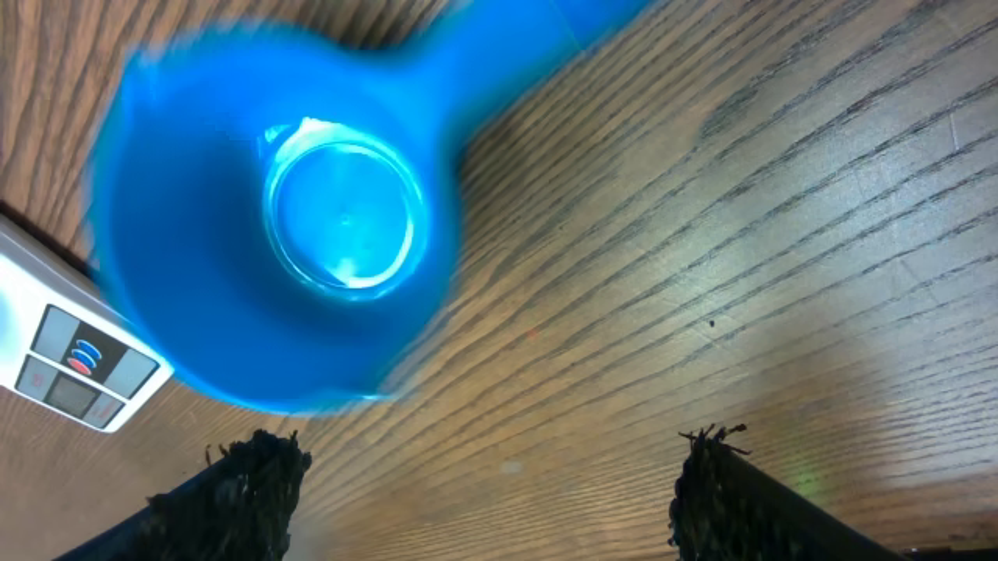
The vertical component of the small blue scoop's offset from the gripper axis, in the wrist image, is 23 mm up.
To be in line with the small blue scoop, the fingertips should slide 71 mm to the left.
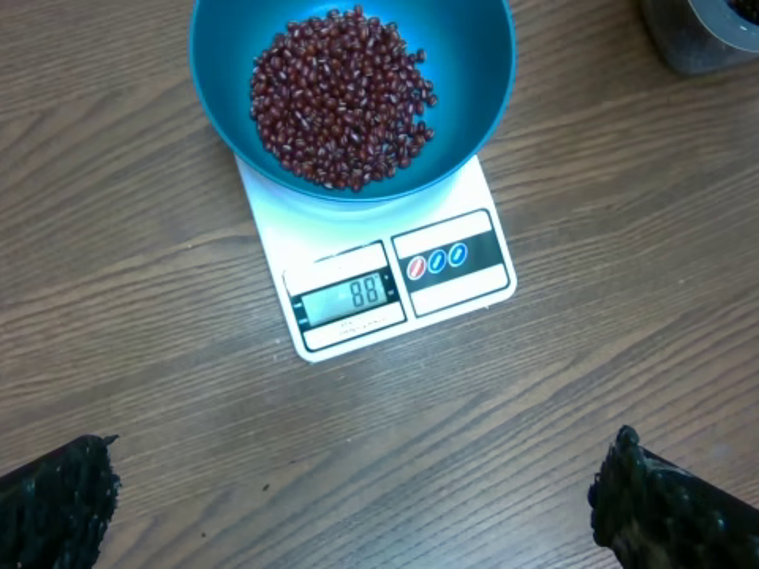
The vertical component of the big blue bowl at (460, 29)'s offset from the gripper axis, in the wrist image, is 76 mm up.
To be in line with the big blue bowl, the fingertips should slide 56 mm to the right.
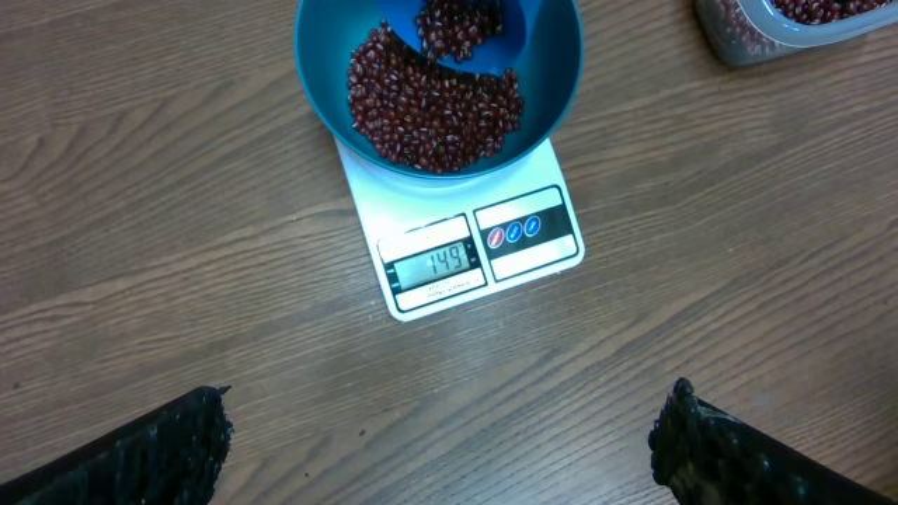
The vertical component of the small blue scoop's offset from the gripper axis, in the wrist image, is 63 mm up.
To be in line with the white scale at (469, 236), the fingertips should slide 14 mm to the right.
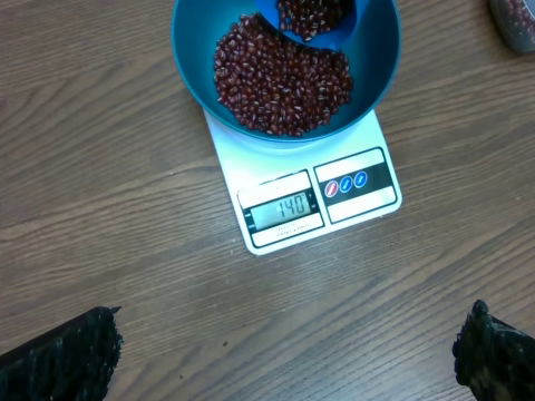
The vertical component of the small blue scoop's offset from the gripper axis, in the wrist image, is 61 mm up.
To be in line with the small blue scoop, the fingertips should slide 31 mm to the right.
